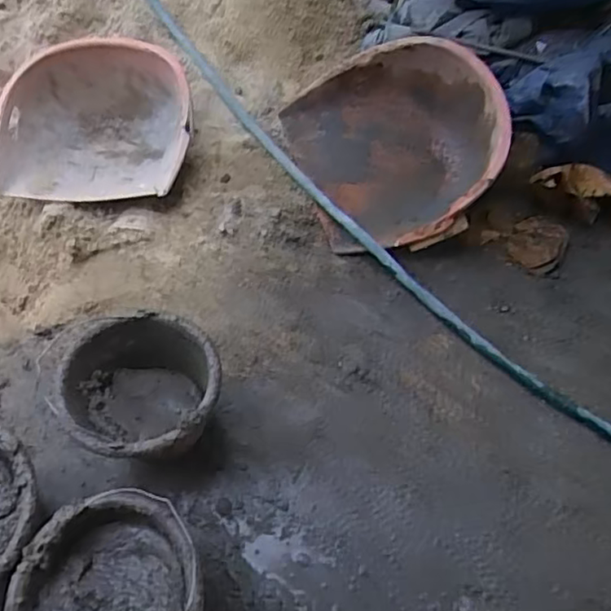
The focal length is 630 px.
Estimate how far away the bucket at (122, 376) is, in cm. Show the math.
Edges: (45, 395), (220, 394)
True span ≈ 28.2 cm
Span in the image = √((220 - 45)² + (395 - 394)²) = 175 px
Depth = focal length × true span / span in the image = 630 × 28.2 / 175 = 101.5 cm
